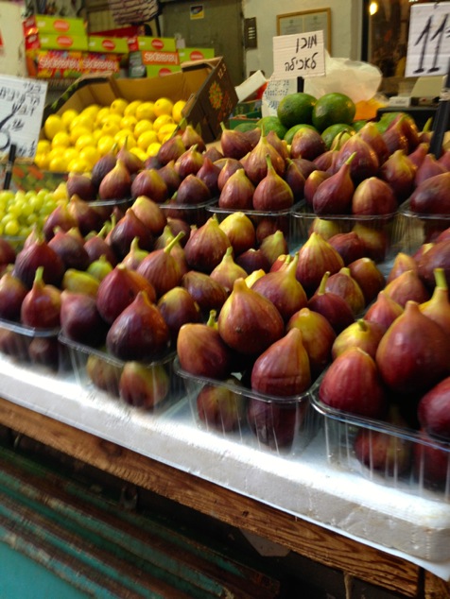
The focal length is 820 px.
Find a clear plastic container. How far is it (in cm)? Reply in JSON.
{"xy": [250, 414], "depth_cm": 75.1}
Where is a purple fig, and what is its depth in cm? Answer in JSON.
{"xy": [249, 320], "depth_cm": 75.5}
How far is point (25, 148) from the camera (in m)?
1.123
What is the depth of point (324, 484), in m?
0.734
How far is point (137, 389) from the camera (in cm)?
78.9
